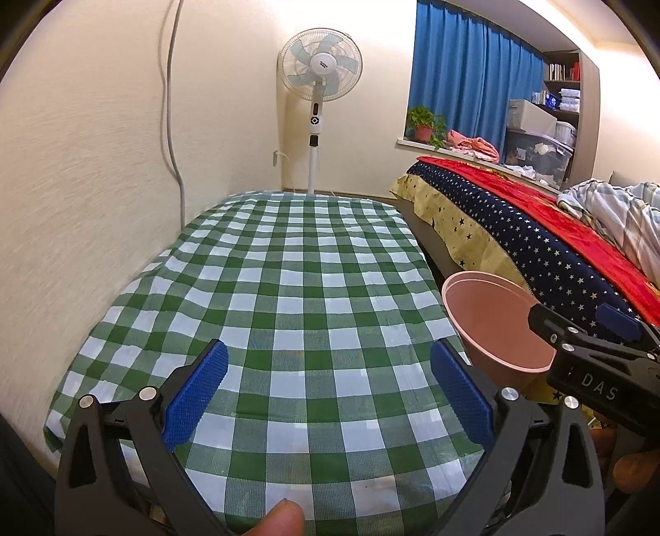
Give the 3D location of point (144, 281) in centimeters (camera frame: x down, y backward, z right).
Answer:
(1.7, -28.5, -25.9)

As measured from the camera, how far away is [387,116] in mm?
1397

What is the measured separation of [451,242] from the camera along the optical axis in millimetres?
735

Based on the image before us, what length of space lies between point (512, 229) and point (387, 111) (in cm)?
130.4

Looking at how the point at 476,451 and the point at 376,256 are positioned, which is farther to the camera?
the point at 376,256

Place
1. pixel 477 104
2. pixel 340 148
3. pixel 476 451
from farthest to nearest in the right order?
pixel 477 104
pixel 340 148
pixel 476 451

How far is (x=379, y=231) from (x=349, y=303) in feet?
0.783

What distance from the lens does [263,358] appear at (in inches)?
9.48

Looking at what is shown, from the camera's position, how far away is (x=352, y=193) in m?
1.682

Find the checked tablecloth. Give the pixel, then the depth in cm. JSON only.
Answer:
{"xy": [288, 297], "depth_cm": 32.7}

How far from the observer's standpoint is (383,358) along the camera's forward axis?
0.824 ft

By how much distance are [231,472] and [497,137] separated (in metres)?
2.900

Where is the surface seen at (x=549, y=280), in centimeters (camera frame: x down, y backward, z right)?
(2.1, -34.7, 41.3)

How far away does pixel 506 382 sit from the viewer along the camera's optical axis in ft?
0.851

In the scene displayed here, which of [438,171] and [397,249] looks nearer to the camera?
[397,249]

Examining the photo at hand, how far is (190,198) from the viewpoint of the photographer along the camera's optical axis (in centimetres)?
47.1

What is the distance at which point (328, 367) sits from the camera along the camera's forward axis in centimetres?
23.8

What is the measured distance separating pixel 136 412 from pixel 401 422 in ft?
0.665
